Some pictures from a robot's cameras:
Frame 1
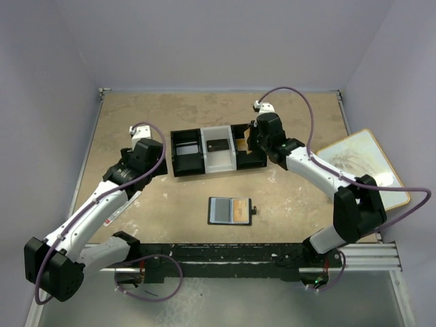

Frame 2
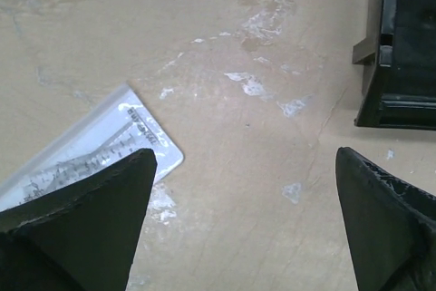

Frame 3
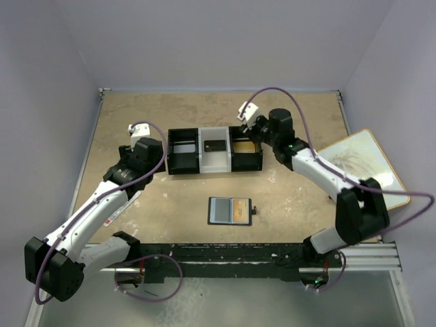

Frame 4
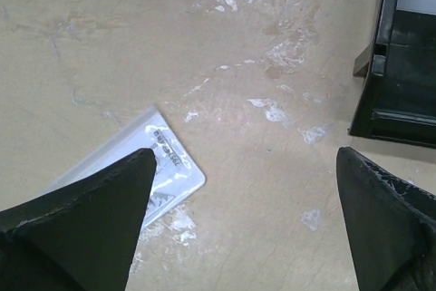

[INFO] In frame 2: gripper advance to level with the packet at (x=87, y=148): 0.085m
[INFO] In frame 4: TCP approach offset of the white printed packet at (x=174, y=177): 0.071m
